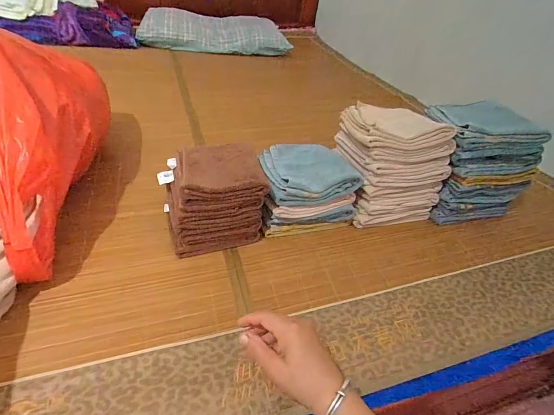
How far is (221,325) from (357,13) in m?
1.62

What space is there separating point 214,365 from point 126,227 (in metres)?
0.31

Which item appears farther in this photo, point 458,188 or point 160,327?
point 458,188

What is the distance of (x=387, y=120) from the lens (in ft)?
2.31

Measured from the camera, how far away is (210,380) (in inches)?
16.31

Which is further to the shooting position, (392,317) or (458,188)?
(458,188)

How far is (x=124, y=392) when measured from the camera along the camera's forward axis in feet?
1.30

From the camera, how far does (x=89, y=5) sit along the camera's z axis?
1419 mm

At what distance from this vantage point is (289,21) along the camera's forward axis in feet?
5.97

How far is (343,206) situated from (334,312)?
0.659ft

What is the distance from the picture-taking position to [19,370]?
0.40 meters

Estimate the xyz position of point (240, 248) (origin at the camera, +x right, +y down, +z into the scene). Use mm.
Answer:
(-63, 72, 577)

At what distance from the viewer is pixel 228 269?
0.54 meters

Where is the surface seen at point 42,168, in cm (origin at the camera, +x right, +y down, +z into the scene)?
(-32.6, -5.5, 45.5)

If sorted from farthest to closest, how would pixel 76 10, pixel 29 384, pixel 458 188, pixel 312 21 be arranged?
1. pixel 312 21
2. pixel 76 10
3. pixel 458 188
4. pixel 29 384

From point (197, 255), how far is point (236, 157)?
0.591 ft

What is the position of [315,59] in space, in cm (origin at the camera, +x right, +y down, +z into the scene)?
(18.0, -69.5, 153.3)

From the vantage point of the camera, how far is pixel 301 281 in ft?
1.75

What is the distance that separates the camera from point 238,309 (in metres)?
0.50

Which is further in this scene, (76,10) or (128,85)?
(76,10)

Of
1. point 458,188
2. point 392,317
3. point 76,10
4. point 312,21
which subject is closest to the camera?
point 392,317

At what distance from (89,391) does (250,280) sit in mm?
249

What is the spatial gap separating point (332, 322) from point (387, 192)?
0.872 feet
